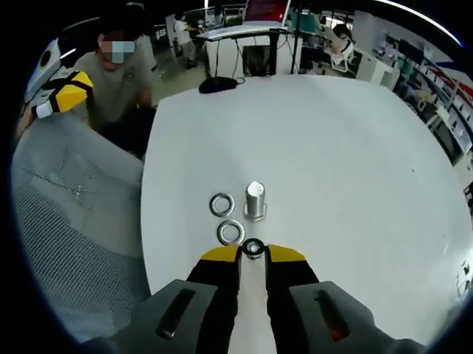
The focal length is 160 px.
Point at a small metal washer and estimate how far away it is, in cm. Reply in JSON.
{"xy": [253, 247], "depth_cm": 12.5}
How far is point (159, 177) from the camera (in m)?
0.241
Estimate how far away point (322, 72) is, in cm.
179.6
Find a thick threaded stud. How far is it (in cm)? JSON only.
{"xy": [256, 199], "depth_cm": 14.9}
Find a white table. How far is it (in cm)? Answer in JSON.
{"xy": [332, 147], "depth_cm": 26.2}
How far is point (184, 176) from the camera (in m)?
0.240
